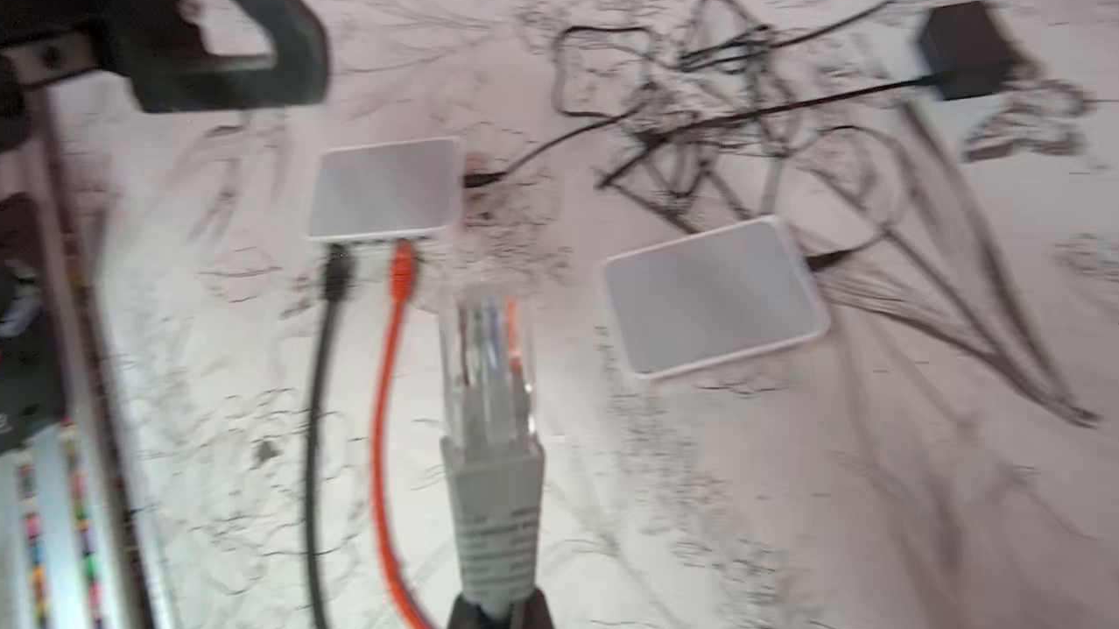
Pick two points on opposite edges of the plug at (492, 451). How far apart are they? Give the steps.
True size ≈ 1.3 cm
Opposite edges: (443, 459), (540, 445)
Size in pixels = √((540 - 443)² + (459 - 445)²) = 98 px
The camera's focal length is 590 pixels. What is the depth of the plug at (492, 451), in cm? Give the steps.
Distance from the camera = focal length × true size / size in pixels = 590 × 1.3 / 98 = 7.8 cm
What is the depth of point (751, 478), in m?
0.289
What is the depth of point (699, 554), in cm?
27.9
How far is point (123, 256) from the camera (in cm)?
42.9
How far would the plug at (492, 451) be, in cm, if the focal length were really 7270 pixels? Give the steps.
Distance from the camera = focal length × true size / size in pixels = 7270 × 1.3 / 98 = 96.4 cm
